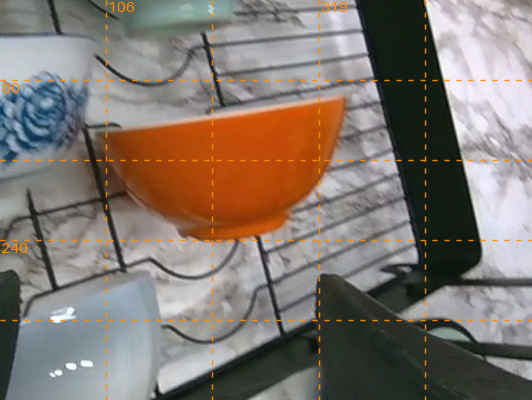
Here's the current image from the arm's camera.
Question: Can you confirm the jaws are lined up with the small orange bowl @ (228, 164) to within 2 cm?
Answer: no

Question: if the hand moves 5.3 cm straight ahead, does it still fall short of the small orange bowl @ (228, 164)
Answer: yes

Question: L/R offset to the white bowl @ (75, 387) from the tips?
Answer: left 3.0 cm

